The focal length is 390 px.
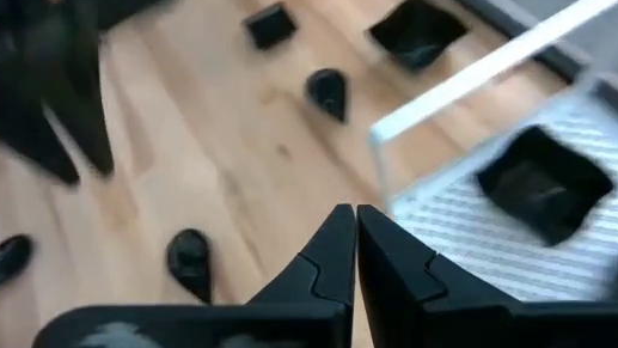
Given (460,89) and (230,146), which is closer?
(460,89)

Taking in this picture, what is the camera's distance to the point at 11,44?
0.18 m

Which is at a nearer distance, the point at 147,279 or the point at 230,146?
the point at 147,279

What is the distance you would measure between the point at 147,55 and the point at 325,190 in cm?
34.6

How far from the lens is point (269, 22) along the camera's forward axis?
1.640 ft

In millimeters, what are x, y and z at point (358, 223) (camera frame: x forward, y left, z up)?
(93, -12, -12)

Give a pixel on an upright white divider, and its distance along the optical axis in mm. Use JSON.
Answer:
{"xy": [507, 54], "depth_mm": 238}

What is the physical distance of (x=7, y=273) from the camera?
1.451ft

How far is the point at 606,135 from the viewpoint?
1.154 ft

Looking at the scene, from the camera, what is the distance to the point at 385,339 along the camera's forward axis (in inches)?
3.04

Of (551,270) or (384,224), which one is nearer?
(384,224)

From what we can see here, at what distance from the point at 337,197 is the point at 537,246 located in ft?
0.61

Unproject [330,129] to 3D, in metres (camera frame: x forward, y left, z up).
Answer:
(0.431, -0.024, 0.049)

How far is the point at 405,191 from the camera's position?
1.228 feet

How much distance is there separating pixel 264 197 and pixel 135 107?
238 mm

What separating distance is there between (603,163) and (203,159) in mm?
407

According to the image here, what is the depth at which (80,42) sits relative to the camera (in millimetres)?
185

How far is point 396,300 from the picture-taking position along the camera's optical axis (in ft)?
0.22
